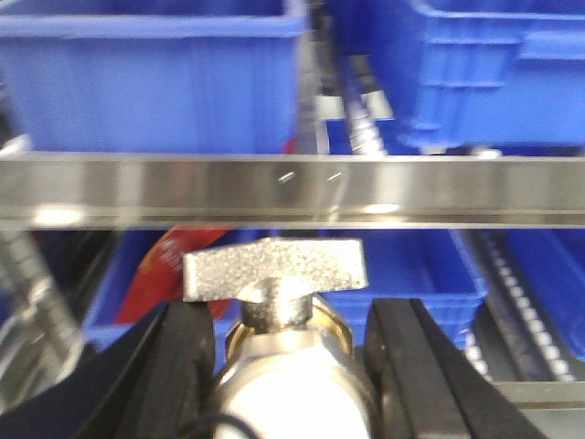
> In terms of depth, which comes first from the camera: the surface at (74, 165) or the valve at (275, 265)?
the valve at (275, 265)
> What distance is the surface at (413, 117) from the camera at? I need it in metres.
0.575 m
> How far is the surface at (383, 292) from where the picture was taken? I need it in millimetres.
1002 mm
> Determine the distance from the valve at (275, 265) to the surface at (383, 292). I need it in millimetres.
937 mm
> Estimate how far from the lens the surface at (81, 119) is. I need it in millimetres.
509 mm
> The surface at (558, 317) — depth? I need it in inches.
37.2 in
